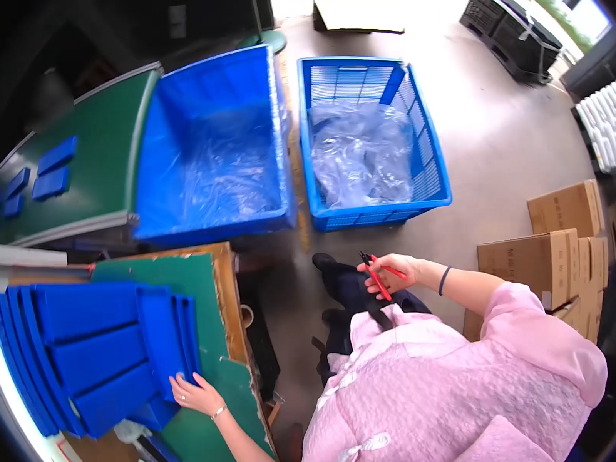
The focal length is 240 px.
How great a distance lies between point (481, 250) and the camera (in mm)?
1146

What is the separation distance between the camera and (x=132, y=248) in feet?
3.816

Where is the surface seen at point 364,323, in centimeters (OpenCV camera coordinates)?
(11.1, 18.3, 43.4)

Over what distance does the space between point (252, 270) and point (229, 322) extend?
0.698m

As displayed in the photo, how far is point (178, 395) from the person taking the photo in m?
0.364

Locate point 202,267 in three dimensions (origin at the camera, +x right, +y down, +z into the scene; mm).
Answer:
(-257, 89, 530)

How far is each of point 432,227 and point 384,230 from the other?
0.309 m

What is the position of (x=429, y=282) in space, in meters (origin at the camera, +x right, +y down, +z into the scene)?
(0.232, 0.098, 0.404)

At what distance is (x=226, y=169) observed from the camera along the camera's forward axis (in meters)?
1.000

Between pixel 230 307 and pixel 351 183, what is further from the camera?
pixel 351 183

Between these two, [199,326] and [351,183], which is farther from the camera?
[351,183]

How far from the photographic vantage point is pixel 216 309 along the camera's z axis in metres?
0.516

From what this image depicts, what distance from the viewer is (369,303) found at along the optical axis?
49.1cm

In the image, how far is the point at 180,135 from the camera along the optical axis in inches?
35.44

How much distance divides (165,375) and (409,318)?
1.853 feet

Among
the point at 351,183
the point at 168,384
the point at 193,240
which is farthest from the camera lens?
the point at 351,183

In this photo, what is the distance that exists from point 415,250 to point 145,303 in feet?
4.235

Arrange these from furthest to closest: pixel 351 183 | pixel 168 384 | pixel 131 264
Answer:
pixel 351 183 > pixel 131 264 > pixel 168 384

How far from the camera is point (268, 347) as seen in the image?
1148mm

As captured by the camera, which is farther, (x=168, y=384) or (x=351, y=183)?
(x=351, y=183)

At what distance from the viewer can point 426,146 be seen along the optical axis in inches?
36.23

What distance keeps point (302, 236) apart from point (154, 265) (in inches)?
33.49

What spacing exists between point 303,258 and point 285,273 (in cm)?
12.6
